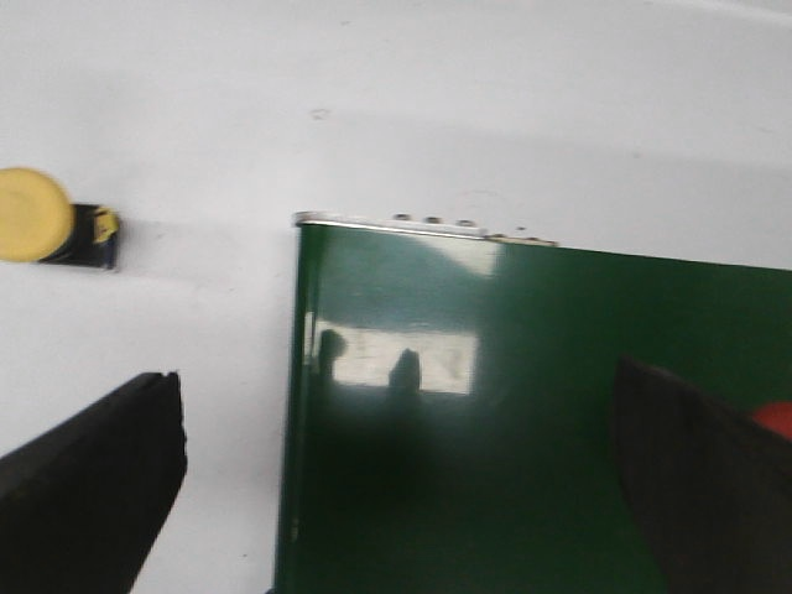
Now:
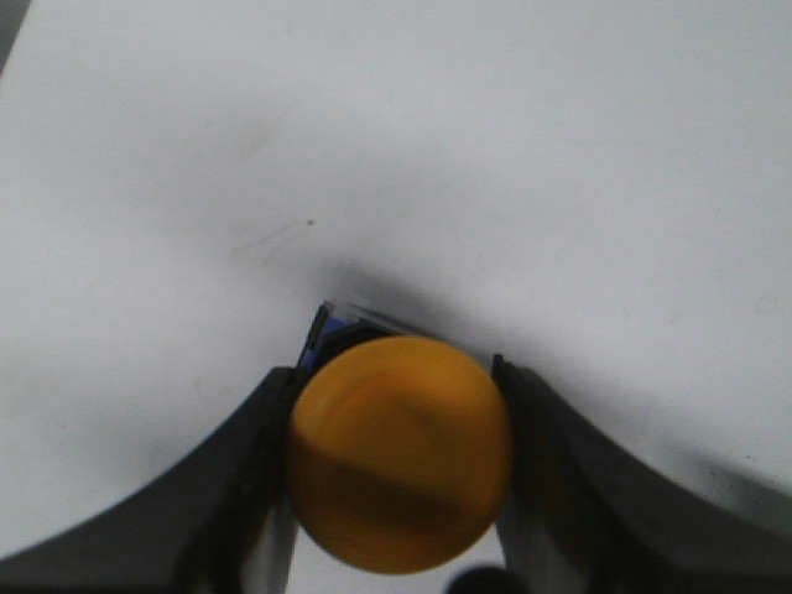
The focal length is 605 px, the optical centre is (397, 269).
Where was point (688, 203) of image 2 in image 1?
[242, 105]
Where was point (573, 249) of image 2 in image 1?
[185, 145]
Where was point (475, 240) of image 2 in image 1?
[127, 155]
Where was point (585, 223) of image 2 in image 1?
[188, 130]
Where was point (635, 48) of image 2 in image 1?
[185, 36]
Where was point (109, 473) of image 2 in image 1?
out of view
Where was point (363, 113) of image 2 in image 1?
[43, 107]
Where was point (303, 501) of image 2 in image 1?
out of view
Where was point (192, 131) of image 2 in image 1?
out of view
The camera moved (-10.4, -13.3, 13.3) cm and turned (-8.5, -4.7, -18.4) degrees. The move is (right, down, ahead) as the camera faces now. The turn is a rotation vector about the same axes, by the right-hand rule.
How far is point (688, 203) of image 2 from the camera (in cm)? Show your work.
Same point in image 1: (242, 105)
Lens distortion: small
Corrected for the turn = (242, 105) rotated by (8.5, 4.7, 18.4) degrees = (362, -27)
Parallax in x = 362 - 688 = -326 px
Pixels from centre = 362 - 397 = -35 px
Depth = (focal length · move right - pixels from centre · move ahead) / parallax = (605 · (-10.4) - (-35) · 13.3) / (-326) = (-6292 - (-465.5)) / (-326) = -5826.5 / (-326) = 17.9 cm
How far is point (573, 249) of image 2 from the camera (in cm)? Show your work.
Same point in image 1: (185, 145)
Lens distortion: small
Corrected for the turn = (185, 145) rotated by (8.5, 4.7, 18.4) degrees = (295, -2)
Parallax in x = 295 - 573 = -278 px
Pixels from centre = 295 - 397 = -102 px
Depth = (focal length · move right - pixels from centre · move ahead) / parallax = (605 · (-10.4) - (-102) · 13.3) / (-278) = (-6292 - (-1356.6)) / (-278) = -4935.4 / (-278) = 17.8 cm
